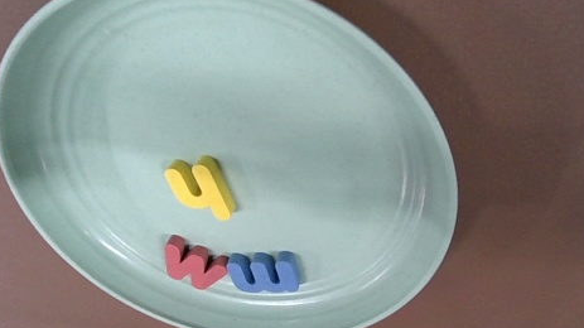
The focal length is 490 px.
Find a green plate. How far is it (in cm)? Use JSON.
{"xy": [72, 77], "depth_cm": 20.4}
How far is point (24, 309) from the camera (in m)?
0.336
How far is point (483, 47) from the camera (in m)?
0.183
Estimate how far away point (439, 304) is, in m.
0.275
